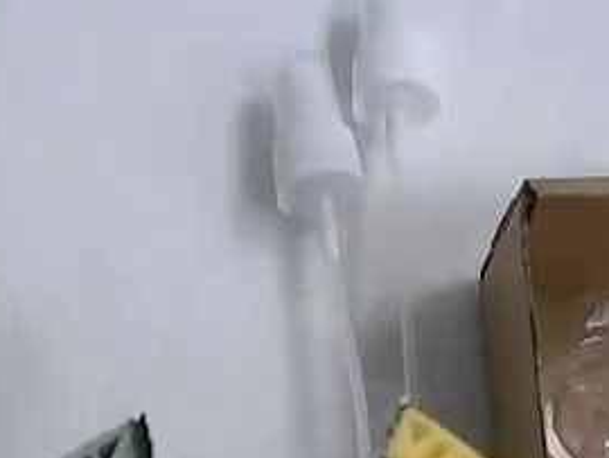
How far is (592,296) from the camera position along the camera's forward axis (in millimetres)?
270

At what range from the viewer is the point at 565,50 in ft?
1.008

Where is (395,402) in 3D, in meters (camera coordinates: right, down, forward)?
(0.023, 0.044, 0.260)

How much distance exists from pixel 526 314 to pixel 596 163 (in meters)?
0.086

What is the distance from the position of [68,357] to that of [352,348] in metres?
0.074

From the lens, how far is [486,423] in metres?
0.260

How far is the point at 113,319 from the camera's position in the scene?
0.265 metres

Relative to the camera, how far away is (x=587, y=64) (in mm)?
305

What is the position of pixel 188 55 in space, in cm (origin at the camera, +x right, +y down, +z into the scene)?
(-3.4, -5.1, 30.1)

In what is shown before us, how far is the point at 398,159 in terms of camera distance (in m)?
0.289

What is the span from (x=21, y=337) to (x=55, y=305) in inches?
0.47

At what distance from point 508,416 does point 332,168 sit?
0.085 metres

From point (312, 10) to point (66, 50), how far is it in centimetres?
7.5

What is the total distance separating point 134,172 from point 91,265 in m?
0.030

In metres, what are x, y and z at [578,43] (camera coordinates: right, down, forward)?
(0.080, -0.054, 0.308)

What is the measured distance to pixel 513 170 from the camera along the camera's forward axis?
28.9 centimetres

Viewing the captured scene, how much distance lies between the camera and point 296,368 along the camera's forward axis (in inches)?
10.31

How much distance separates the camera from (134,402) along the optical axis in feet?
0.838
